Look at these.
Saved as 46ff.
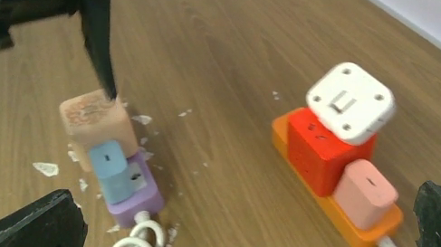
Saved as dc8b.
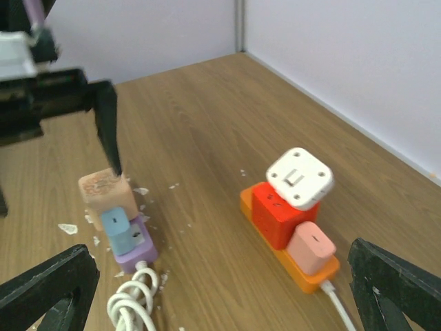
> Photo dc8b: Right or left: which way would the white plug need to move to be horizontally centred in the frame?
Left
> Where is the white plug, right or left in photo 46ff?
Right
